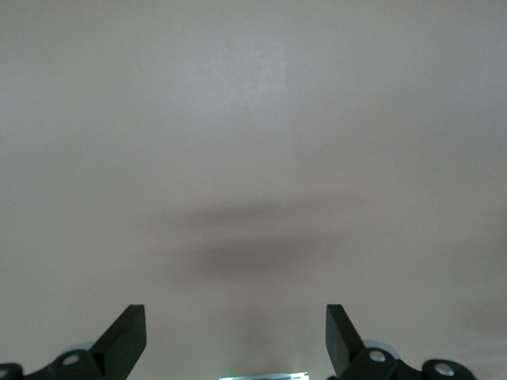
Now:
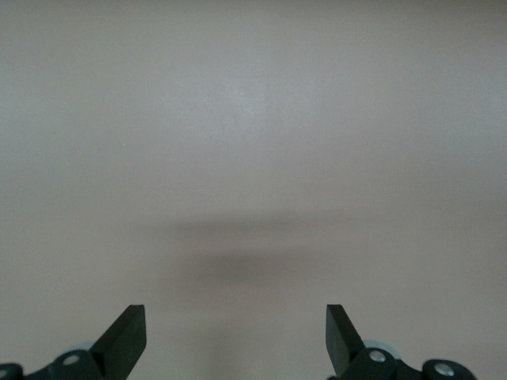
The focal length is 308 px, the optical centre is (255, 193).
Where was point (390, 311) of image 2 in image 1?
[427, 268]
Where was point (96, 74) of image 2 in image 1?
[101, 38]
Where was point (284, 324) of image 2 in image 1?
[318, 290]
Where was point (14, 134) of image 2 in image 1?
[22, 112]
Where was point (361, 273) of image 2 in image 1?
[395, 231]
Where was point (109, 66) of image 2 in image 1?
[114, 28]
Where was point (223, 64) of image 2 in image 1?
[236, 17]
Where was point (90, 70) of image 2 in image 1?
[94, 34]
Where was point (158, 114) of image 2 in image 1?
[171, 78]
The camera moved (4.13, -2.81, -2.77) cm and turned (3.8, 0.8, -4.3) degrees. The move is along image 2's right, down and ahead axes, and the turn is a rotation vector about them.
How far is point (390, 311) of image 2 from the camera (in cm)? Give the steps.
Match in image 1: (427, 268)
Lens distortion: small
Corrected for the turn = (427, 268) rotated by (-3.8, -0.8, 4.3) degrees = (418, 302)
Shift in x = 418 − 390 = 28 px
Pixels from centre = 418 − 255 = 163 px
Depth = (focal length × move right − pixels from centre × move ahead) / shift = (308 × 4.13 − 163 × (-2.77)) / 28 = (1272.04 − (-451.51)) / 28 = 1723.55 / 28 = 61.6 cm
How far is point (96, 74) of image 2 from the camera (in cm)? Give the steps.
Match in image 1: (101, 38)
Lens distortion: small
Corrected for the turn = (101, 38) rotated by (-3.8, -0.8, 4.3) degrees = (112, 51)
Shift in y = 51 − 74 = -23 px
Pixels from centre = 51 − 193 = -142 px
Depth = (focal length × move down − pixels from centre × move ahead) / shift = (308 × (-2.81) − (-142) × (-2.77)) / (-23) = (-865.48 − 393.34) / (-23) = -1258.82 / (-23) = 54.7 cm
